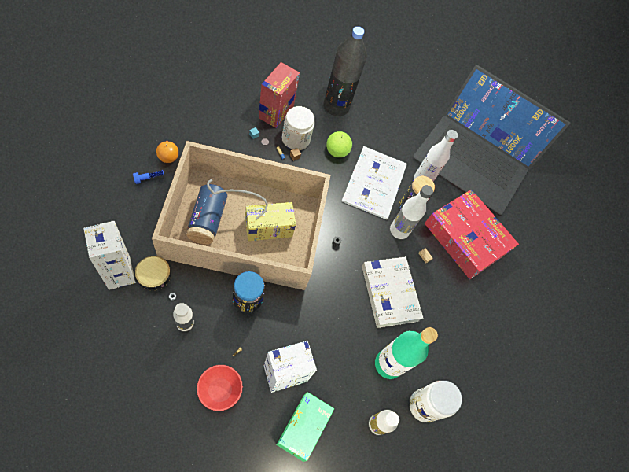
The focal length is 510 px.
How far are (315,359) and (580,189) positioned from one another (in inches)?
41.62

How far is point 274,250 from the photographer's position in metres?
1.409

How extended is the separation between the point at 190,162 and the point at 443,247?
0.769 metres

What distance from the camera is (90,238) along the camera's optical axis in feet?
3.694

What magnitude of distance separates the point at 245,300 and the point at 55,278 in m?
0.490

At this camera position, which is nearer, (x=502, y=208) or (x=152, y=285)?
(x=152, y=285)

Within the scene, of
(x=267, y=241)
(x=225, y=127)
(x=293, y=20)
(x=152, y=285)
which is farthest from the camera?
(x=293, y=20)

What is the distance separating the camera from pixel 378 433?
122.5 centimetres

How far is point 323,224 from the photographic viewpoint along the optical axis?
147.1cm

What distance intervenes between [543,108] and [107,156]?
1.286m

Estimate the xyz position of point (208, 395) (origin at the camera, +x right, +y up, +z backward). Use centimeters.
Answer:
(-25.2, -38.0, -121.8)

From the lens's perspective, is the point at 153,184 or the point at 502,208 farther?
the point at 502,208

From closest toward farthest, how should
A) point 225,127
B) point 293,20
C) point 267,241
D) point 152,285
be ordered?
point 152,285, point 267,241, point 225,127, point 293,20

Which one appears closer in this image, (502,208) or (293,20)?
(502,208)

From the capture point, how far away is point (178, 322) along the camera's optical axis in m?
1.217

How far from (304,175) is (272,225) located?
0.171m

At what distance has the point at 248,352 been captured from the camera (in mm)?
1281

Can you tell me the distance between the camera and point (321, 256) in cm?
142.7

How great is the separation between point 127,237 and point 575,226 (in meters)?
1.343

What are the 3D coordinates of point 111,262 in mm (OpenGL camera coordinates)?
(-463, -60, -1162)

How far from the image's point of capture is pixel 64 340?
48.28 inches

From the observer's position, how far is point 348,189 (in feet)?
5.001

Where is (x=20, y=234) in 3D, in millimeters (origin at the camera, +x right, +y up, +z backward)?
(-762, 3, -1320)
